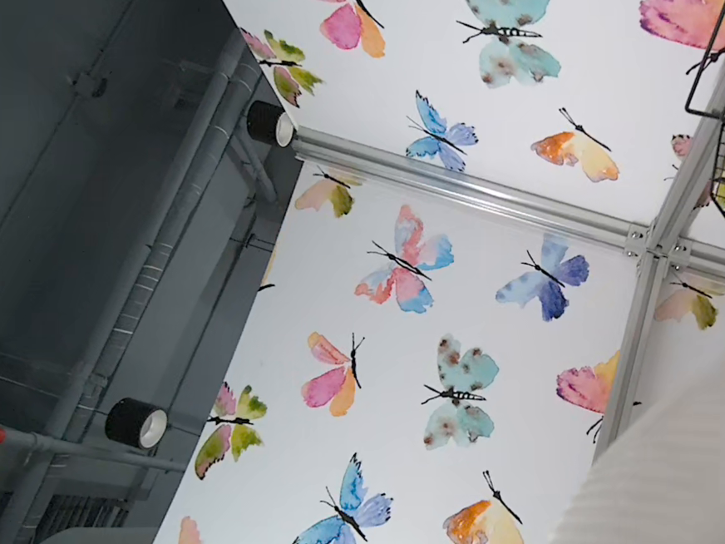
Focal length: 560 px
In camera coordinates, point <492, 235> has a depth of 802 millimeters.
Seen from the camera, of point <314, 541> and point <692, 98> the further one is point <314, 541>.
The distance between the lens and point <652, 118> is 552 millimeters.
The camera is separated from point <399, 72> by 687 millimeters.
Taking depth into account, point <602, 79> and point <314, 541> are 621 millimeters apart.
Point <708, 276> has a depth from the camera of 684 millimeters.
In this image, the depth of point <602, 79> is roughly 546 millimeters.
